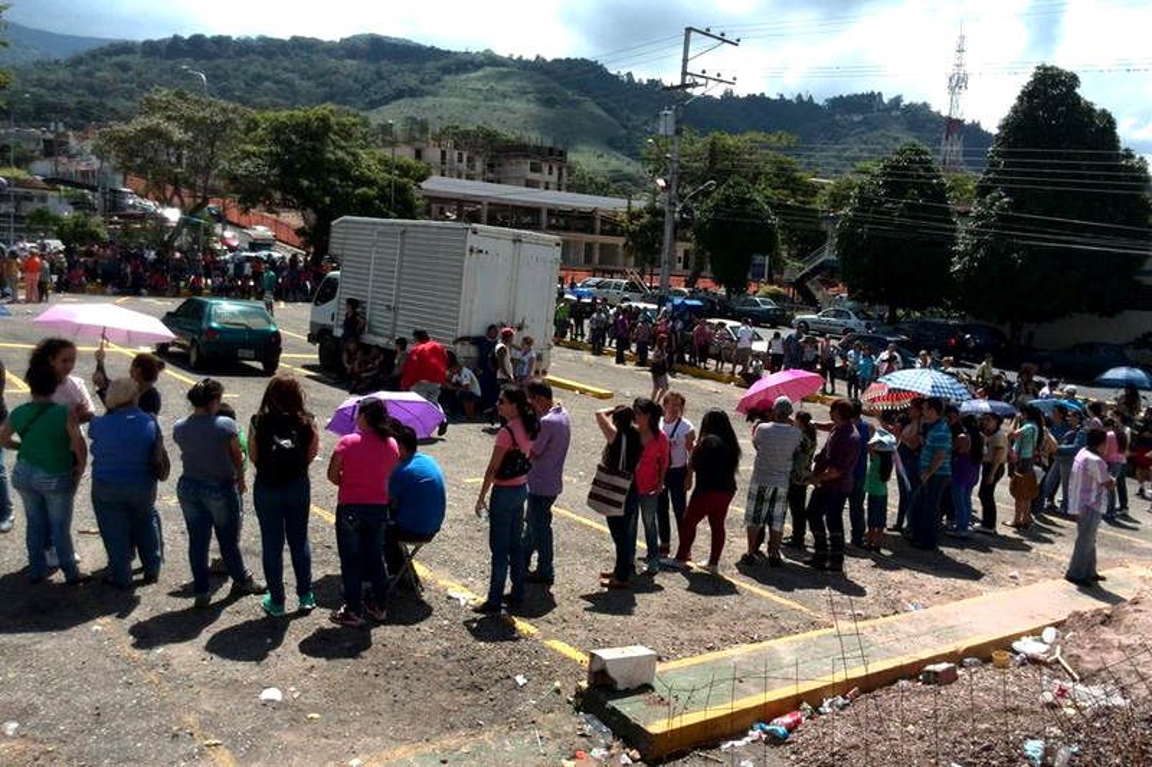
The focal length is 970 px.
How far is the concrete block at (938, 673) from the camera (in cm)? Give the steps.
Edge pixels: (919, 675), (958, 673)
Real span ≈ 27.1 cm
Apparent span = sqrt((958 - 919)^2 + (675 - 673)^2) = 39 px
Distance from the camera = focal length * real span / apparent span = 970 * 27.1 / 39 = 674.0 cm
